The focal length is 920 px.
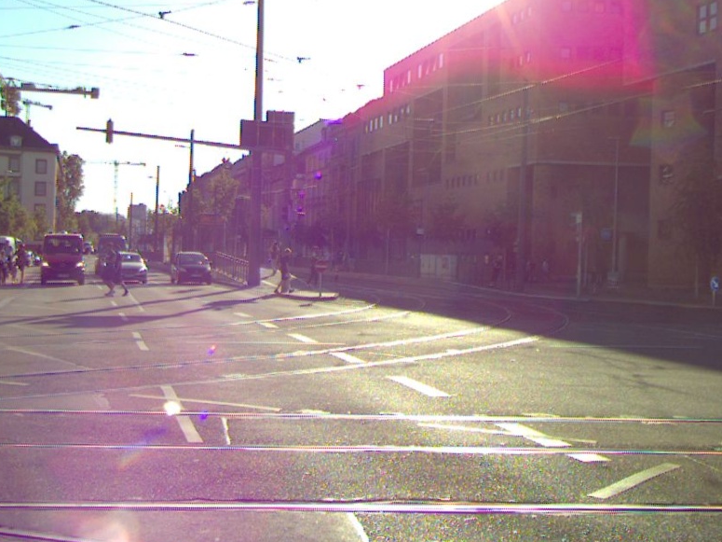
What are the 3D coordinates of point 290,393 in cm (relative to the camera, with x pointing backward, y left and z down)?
(-1016, 80, 129)

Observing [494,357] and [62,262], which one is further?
[62,262]

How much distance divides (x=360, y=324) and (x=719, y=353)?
23.6 feet

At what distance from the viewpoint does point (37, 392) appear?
9646 mm

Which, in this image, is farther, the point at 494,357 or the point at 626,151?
the point at 626,151

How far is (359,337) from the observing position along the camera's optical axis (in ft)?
55.7

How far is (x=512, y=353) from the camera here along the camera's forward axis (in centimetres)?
1513

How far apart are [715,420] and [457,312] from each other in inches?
612

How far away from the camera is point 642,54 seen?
199 ft

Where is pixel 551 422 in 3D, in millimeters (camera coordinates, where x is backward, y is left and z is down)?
(-9015, -1790, 1377)

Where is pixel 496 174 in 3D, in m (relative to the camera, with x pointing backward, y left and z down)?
(-73.72, -10.52, -7.34)

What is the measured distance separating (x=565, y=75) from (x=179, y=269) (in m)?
36.8

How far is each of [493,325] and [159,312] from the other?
8.01 m

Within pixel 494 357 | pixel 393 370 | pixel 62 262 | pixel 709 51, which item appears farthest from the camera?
pixel 709 51

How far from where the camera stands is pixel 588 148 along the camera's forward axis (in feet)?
224

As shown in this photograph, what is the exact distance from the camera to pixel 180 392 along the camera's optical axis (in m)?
9.76

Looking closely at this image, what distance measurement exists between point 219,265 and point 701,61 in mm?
31152

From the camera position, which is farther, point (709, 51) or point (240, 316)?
point (709, 51)

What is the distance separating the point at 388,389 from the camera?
422 inches

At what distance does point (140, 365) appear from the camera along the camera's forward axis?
39.4 feet

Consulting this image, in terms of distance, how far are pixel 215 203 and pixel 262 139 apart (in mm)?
20487

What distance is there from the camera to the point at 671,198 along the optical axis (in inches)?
1896

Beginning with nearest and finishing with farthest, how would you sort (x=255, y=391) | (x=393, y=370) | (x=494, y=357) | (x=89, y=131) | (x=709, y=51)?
(x=255, y=391)
(x=393, y=370)
(x=494, y=357)
(x=89, y=131)
(x=709, y=51)
